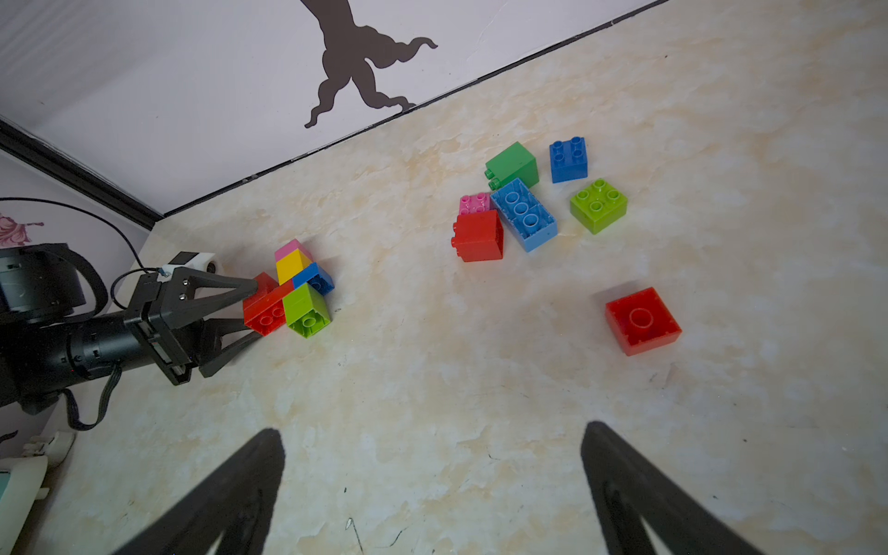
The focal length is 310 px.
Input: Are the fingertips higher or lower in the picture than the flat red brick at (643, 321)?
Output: Lower
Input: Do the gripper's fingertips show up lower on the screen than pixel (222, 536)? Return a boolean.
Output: False
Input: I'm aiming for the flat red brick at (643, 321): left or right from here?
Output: Right
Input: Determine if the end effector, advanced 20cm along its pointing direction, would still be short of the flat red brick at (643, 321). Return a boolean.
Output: False
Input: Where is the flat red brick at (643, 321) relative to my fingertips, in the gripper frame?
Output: 14.0cm to the right, then 3.6cm down, then 11.0cm forward
